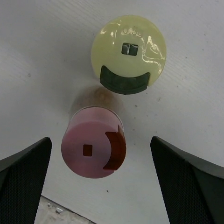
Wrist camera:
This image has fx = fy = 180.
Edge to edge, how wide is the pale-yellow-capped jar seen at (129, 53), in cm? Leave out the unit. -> 4.5
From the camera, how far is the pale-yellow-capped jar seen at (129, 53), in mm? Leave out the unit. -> 107
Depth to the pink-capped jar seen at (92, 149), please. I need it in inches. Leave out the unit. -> 5.0
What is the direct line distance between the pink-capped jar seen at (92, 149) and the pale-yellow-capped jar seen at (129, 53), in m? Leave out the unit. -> 0.067
